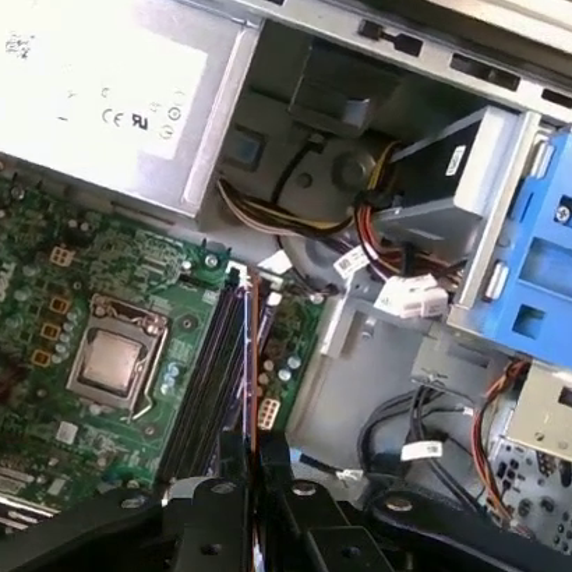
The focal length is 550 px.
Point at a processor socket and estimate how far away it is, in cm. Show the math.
Location: (120, 349)
Endpoints: (104, 405), (132, 304)
Span in the image = sqrt((132 - 104)**2 + (405 - 304)**2) = 105 px
True span ~ 6.8 cm
Distance from the camera = focal length * true span / span in the image = 550 * 6.8 / 105 = 35.6 cm
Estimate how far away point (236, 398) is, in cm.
35.4
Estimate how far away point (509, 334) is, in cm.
20.4
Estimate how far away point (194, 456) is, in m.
0.358
